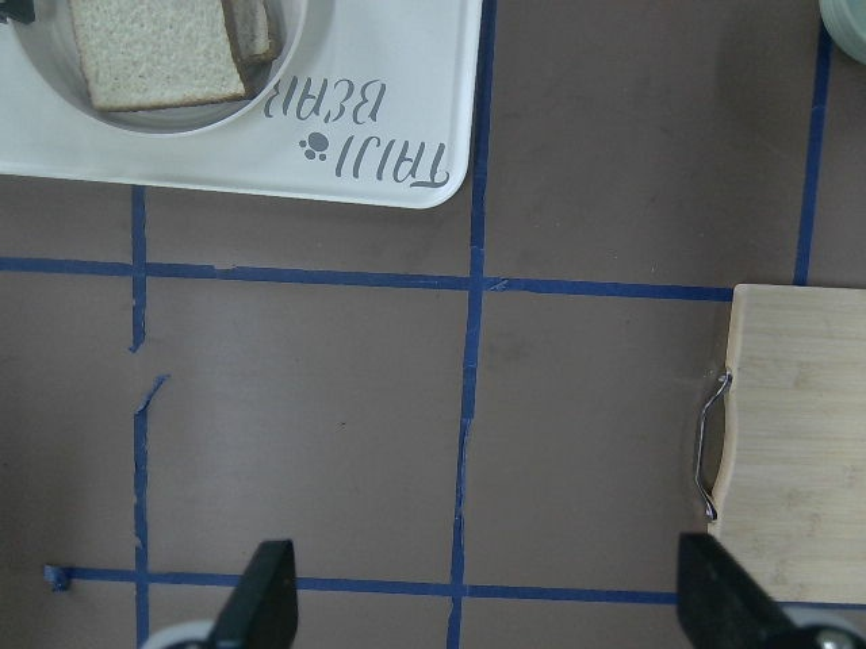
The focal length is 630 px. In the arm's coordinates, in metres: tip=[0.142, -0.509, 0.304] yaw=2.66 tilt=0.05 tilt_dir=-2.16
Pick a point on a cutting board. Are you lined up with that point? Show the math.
Cutting board: pixel (797, 431)
Going straight down, the gripper lands at: (451, 376)
Gap right in the image ≈ 0.251 m
Gap up in the image ≈ -0.044 m
Image right, in the arm's axes = (cos(yaw), sin(yaw)) = (cos(2.66), sin(2.66)) = (-0.886, 0.463)
Image up, in the arm's axes = (-sin(yaw), cos(yaw)) = (-0.463, -0.886)
Move = gap right × image right + gap up × image up = 0.251 × (-0.886, 0.463) + (-0.044) × (-0.463, -0.886) = (-0.202, 0.155) m
Target = tip + move = (0.142, -0.509) + (-0.202, 0.155) = (-0.060, -0.354) m
Distance to move = √((-0.202)² + 0.155²) = 0.255 m
Lined up (within 0.02 m)? 0.255 ≥ 0.02, so no
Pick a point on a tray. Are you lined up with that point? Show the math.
Tray: pixel (406, 134)
Going straight down, the gripper lands at: (451, 376)
Gap right in the image ≈ -0.028 m
Gap up in the image ≈ 0.174 m
Image right, in the arm's axes = (cos(yaw), sin(yaw)) = (cos(2.66), sin(2.66)) = (-0.886, 0.463)
Image up, in the arm's axes = (-sin(yaw), cos(yaw)) = (-0.463, -0.886)
Move = gap right × image right + gap up × image up = -0.028 × (-0.886, 0.463) + 0.174 × (-0.463, -0.886) = (-0.056, -0.167) m
Target = tip + move = (0.142, -0.509) + (-0.056, -0.167) = (0.086, -0.676) m
Distance to move = √((-0.056)² + (-0.167)²) = 0.176 m
Lined up (within 0.02 m)? 0.176 ≥ 0.02, so no
